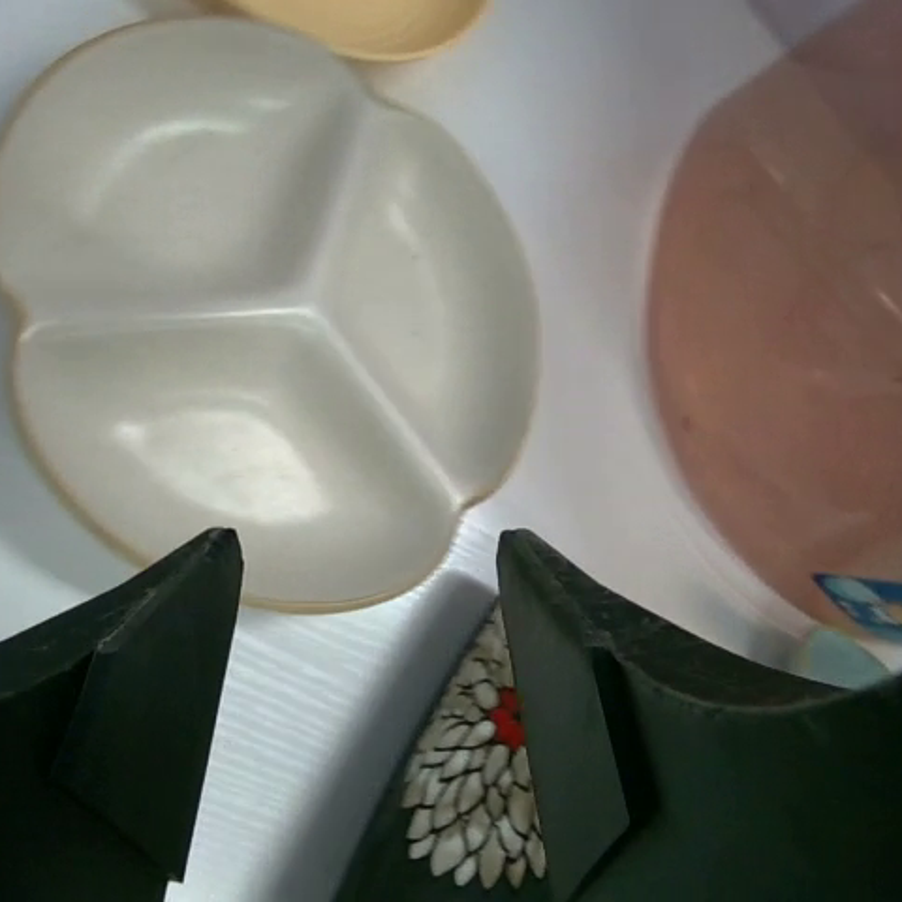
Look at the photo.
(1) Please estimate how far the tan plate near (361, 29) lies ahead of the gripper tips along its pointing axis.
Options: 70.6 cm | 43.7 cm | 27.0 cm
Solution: 27.0 cm
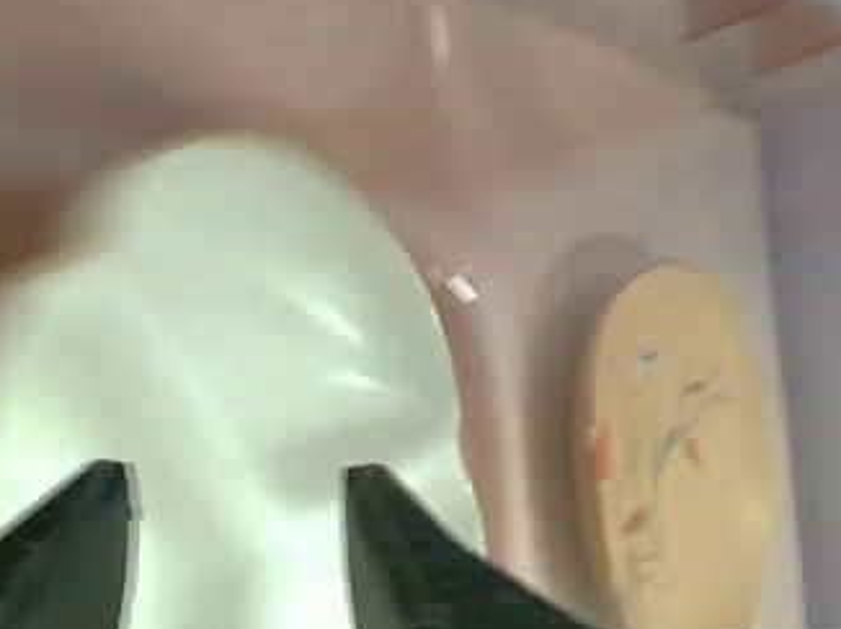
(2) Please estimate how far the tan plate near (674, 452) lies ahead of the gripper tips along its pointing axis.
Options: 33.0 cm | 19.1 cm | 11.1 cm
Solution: 19.1 cm
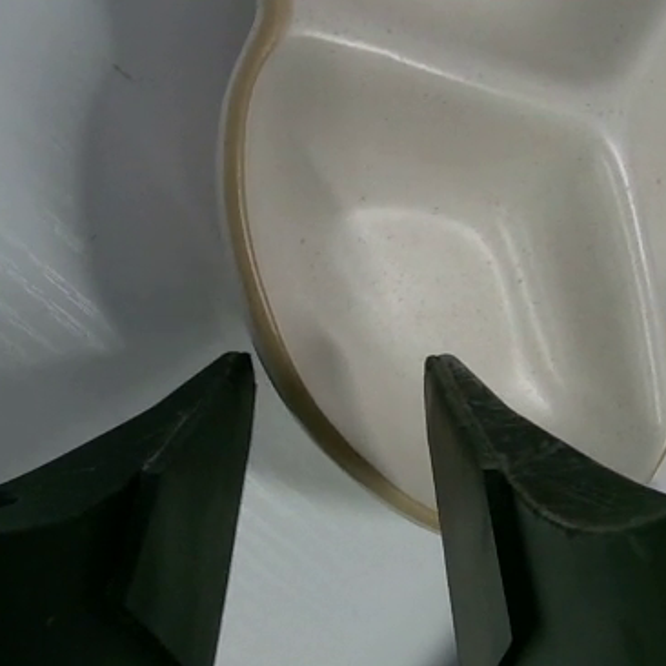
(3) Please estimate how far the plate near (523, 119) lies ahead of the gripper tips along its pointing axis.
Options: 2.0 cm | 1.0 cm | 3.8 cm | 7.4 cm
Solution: 7.4 cm
